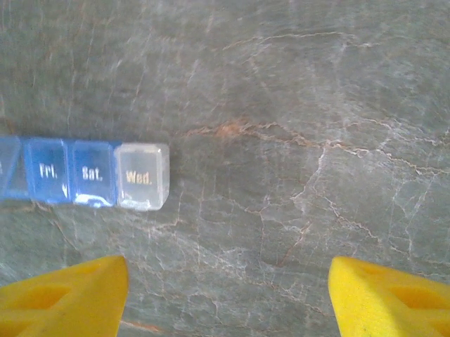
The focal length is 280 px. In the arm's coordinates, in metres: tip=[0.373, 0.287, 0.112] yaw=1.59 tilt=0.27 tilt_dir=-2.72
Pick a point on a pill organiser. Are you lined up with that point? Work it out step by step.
Pill organiser: pixel (46, 170)
Going straight down, the gripper lands at: (243, 191)
Offset right in the picture ≈ -0.120 m
Offset up in the picture ≈ 0.017 m
Picture right, in the arm's axes = (cos(yaw), sin(yaw)) = (cos(1.59), sin(1.59)) = (-0.019, 1.000)
Picture up, in the arm's axes = (-sin(yaw), cos(yaw)) = (-1.000, -0.019)
Move = offset right * picture right + offset up * picture up = -0.120 * (-0.019, 1.000) + 0.017 * (-1.000, -0.019) = (-0.015, -0.120) m
Target = tip + move = (0.373, 0.287) + (-0.015, -0.120) = (0.358, 0.167) m
Distance to move = sqrt((-0.015)^2 + (-0.120)^2) = 0.121 m
Lined up (within 0.02 m)? 0.121 >= 0.02, so no
